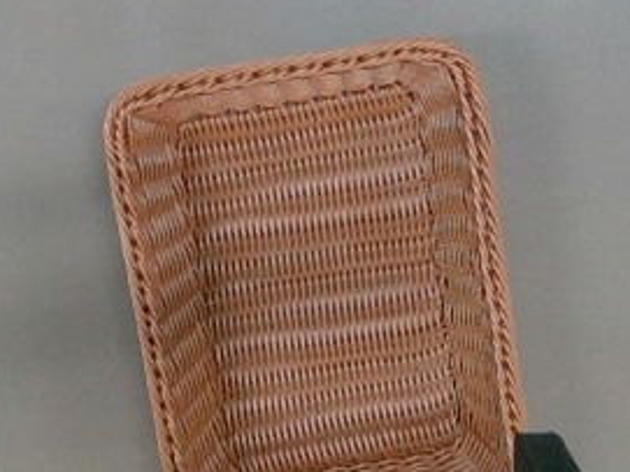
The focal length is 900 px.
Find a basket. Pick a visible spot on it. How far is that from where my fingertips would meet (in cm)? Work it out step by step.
Where the fingertips would meet: at (251, 452), depth ≈ 16.4 cm
Basket: at (308, 201), depth ≈ 63.1 cm
Forward = object depth - fingertip depth = 63.1 - 16.4 = 46.7 cm
Right of the fingertips ≈ 0.9 cm
Down from the fingertips ≈ -0.6 cm
Total distance = √(forward² + right² + down²) = √(46.7² + 0.9² + (-0.6)²) = 46.7 cm
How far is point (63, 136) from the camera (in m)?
0.636
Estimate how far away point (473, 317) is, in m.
0.603
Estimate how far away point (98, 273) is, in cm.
64.8
